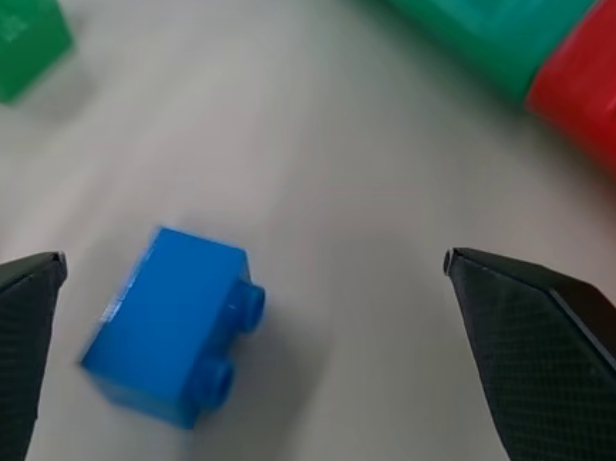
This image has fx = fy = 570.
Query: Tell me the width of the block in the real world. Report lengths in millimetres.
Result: roughly 25 mm
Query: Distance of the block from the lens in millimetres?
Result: roughly 101 mm
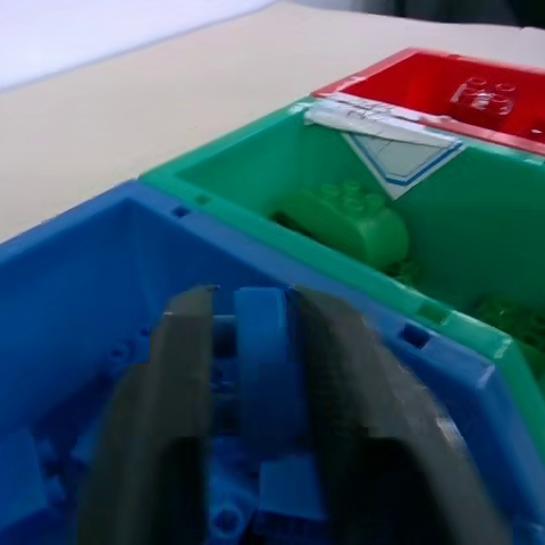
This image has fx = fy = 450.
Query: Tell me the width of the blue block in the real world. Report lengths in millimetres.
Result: roughly 12 mm
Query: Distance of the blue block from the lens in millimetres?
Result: roughly 81 mm
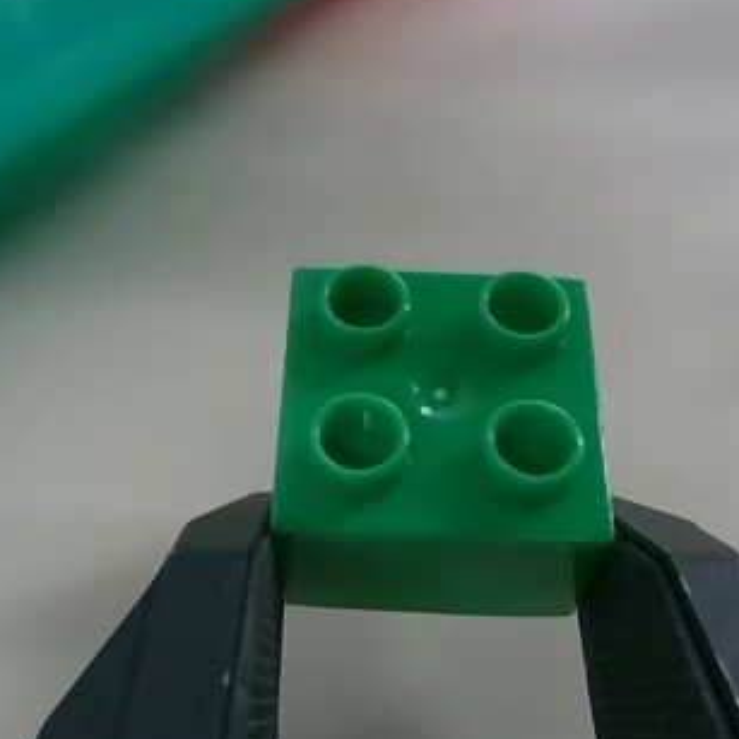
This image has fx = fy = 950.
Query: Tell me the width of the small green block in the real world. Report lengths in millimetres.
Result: roughly 31 mm
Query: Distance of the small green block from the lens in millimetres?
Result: roughly 93 mm
